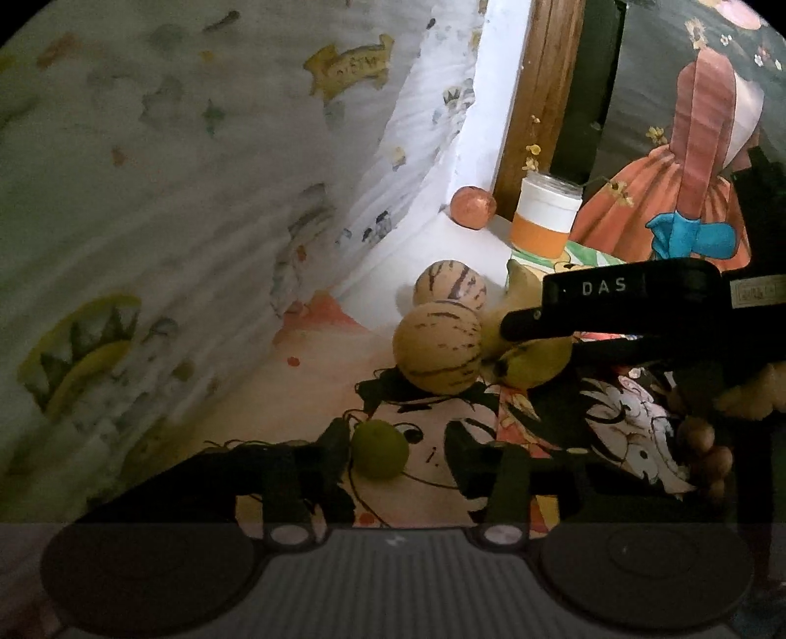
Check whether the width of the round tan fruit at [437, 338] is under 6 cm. yes
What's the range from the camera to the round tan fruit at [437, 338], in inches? 7.2 in or so.
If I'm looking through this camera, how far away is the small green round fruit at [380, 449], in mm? It's about 151 mm away.
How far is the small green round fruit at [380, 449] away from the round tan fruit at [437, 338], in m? Approximately 0.063 m.
